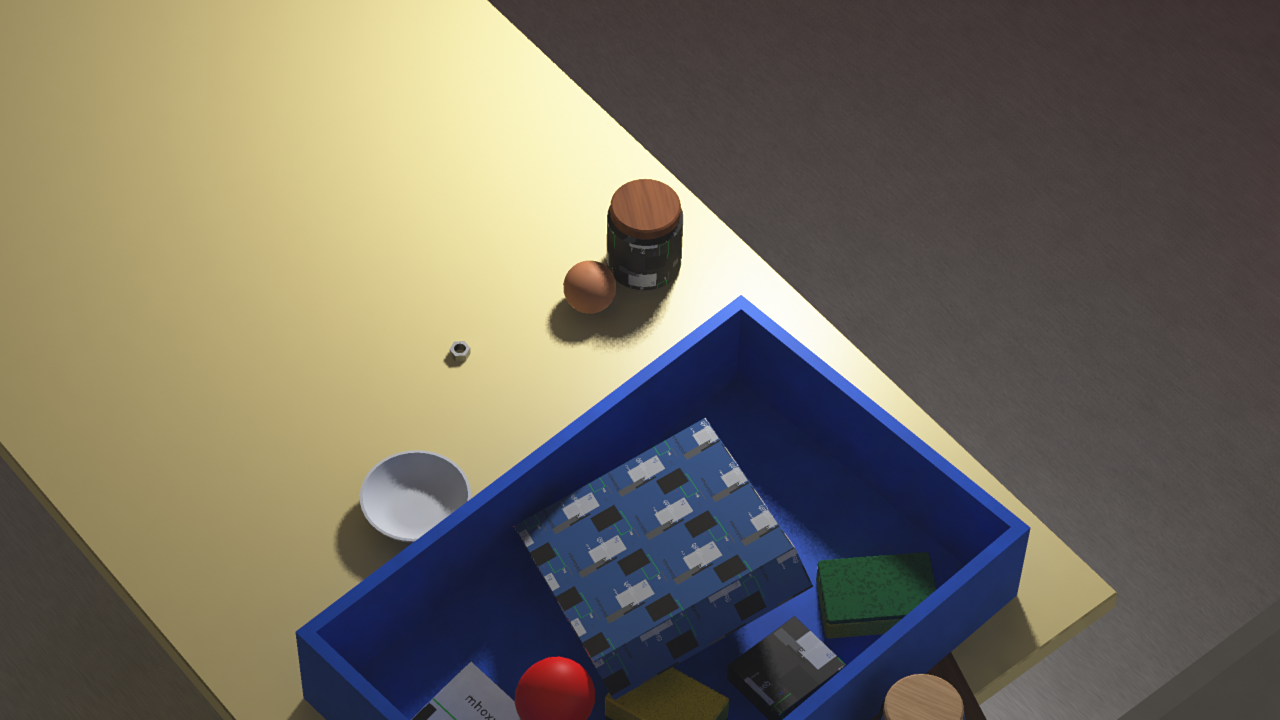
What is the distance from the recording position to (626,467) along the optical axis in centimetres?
325.1

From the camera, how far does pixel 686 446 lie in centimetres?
324.3

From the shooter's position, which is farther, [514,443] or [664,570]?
[514,443]

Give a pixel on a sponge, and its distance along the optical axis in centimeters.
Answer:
[871,592], 323.2 centimeters

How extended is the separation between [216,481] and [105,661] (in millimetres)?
910

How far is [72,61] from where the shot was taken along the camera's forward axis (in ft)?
12.119

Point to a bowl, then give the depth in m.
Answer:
(412, 493), 3.334 m

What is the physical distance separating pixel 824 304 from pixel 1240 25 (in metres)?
0.845

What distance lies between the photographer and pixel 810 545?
3.305 meters

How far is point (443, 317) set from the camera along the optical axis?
347.9 centimetres

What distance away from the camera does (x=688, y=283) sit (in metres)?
3.514

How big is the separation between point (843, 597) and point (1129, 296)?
1468 mm

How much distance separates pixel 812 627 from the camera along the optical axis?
127.74 inches

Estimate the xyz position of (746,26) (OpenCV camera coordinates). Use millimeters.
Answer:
(160, -500, 4877)

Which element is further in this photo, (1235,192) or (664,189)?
(1235,192)

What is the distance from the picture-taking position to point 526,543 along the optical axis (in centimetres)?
322.3

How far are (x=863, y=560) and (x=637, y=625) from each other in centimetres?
28.6

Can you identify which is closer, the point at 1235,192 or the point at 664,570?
the point at 664,570

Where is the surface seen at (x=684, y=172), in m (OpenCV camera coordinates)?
(0.064, -0.271, 4.700)
